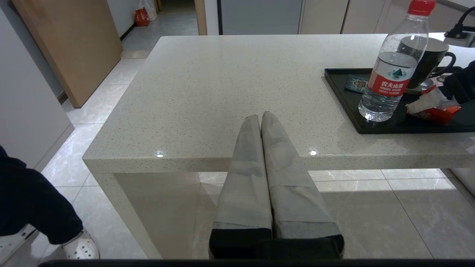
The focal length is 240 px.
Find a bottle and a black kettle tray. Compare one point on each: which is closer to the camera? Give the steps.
Bottle: pixel (405, 43), depth ≈ 39.5 cm
Black kettle tray: pixel (403, 123), depth ≈ 49.3 cm
Depths: 39.5 < 49.3
Closer: bottle
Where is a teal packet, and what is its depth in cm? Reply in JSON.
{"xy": [357, 82], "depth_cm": 61.0}
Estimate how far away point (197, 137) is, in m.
0.468
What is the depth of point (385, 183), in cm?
150.3
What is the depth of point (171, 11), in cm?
546.1
